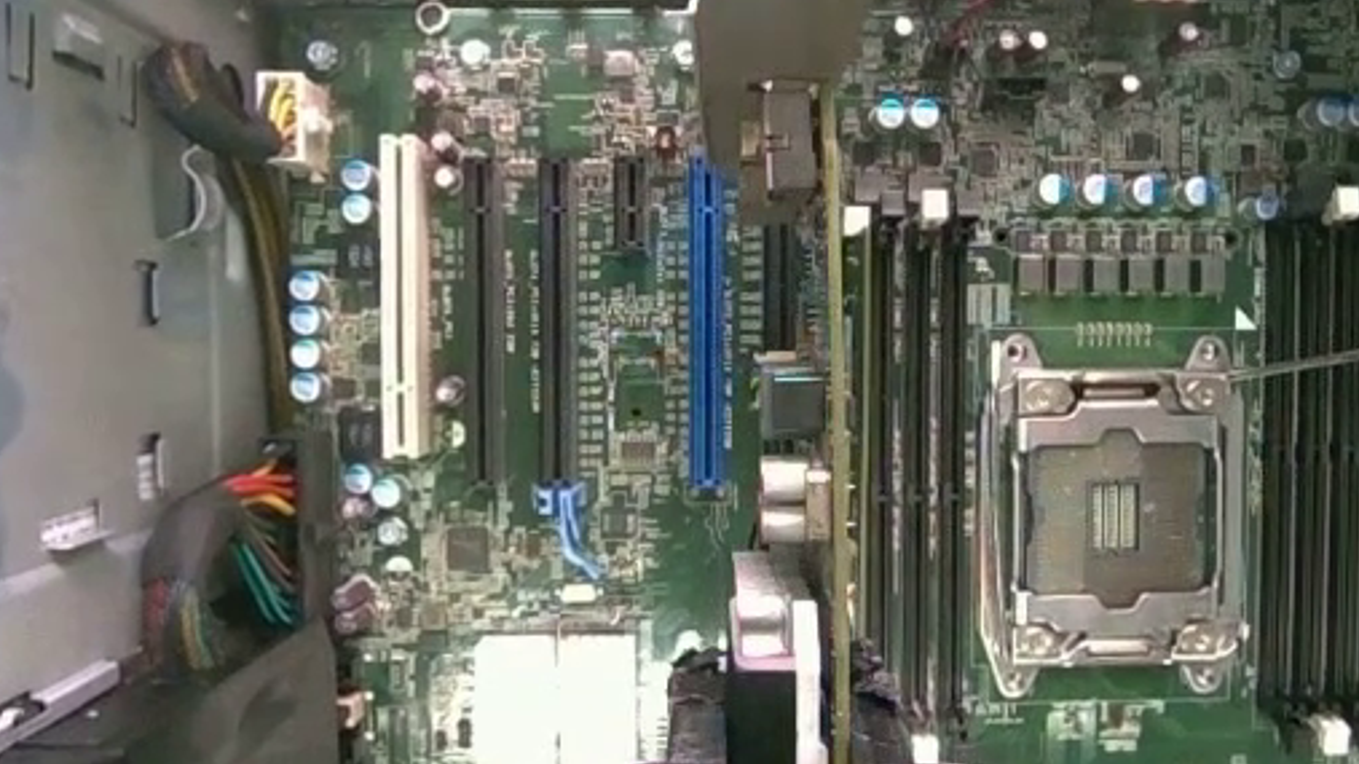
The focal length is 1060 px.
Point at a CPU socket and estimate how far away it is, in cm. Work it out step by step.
Location: (1111, 507)
Opposite edges: (1111, 371), (1111, 663)
Apparent span = 663 − 371 = 292 px
True span ≈ 8.3 cm
Depth = focal length × true span ÷ apparent span = 1060 × 8.3 ÷ 292 = 30.1 cm
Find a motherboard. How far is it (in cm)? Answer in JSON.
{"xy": [1116, 207], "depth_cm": 29.7}
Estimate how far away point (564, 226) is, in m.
0.292
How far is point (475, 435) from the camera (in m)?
0.292
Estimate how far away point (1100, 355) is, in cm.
29.9
